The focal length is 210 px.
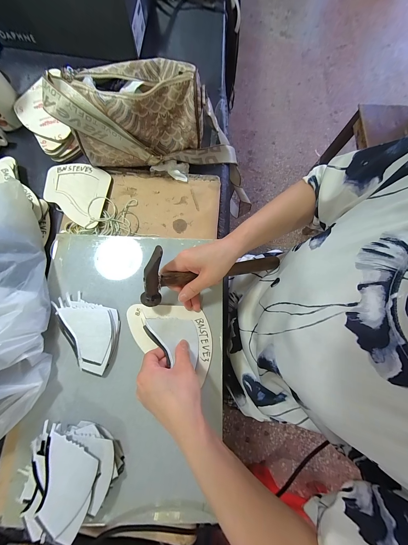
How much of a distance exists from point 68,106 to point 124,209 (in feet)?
0.515

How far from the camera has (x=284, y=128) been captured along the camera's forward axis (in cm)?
134.5

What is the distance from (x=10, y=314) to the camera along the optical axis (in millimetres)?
268

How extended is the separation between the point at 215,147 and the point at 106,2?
1.038ft

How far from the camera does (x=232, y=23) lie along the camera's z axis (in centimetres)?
58.3

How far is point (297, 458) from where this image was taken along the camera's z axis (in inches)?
36.20

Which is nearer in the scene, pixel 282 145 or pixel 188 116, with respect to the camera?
pixel 188 116

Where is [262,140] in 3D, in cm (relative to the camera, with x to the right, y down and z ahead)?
(37.6, -84.4, 132.5)

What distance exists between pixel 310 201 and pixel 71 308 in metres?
0.403

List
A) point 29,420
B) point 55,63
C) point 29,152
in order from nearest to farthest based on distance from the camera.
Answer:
point 29,420
point 29,152
point 55,63

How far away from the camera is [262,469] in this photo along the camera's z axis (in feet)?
3.018

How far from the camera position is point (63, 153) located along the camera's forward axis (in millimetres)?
410

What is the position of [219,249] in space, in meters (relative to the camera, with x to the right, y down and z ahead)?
(0.022, -0.032, 0.290)

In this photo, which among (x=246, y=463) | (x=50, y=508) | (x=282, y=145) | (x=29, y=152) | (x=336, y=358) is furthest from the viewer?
(x=282, y=145)

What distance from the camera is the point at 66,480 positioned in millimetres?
250

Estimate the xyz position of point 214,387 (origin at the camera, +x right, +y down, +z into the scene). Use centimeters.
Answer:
(1.5, 17.2, 30.9)

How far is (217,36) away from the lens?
501mm

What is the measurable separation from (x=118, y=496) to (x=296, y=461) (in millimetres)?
988

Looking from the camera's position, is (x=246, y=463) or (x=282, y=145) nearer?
(x=246, y=463)

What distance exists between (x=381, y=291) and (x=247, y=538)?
254mm

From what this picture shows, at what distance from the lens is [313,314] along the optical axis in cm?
24.2

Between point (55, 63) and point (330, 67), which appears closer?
point (55, 63)

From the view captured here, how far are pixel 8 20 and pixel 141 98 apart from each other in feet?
1.360
